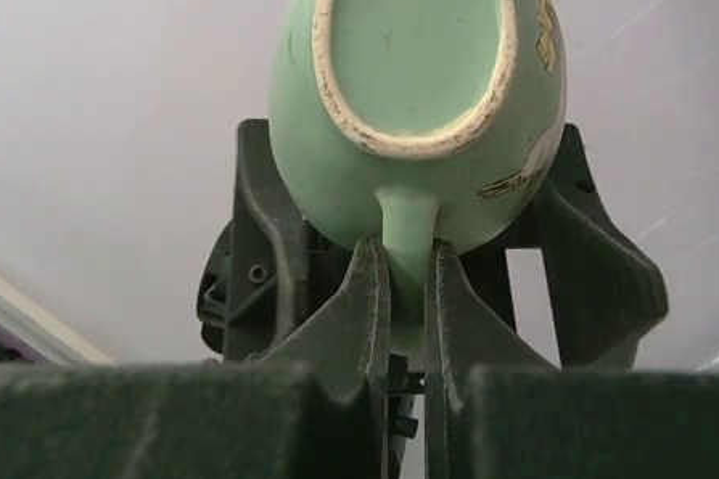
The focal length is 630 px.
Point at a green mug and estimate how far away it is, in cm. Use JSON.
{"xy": [410, 23], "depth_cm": 12.5}
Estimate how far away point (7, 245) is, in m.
0.700
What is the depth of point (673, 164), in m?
0.670
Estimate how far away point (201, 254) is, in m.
0.705
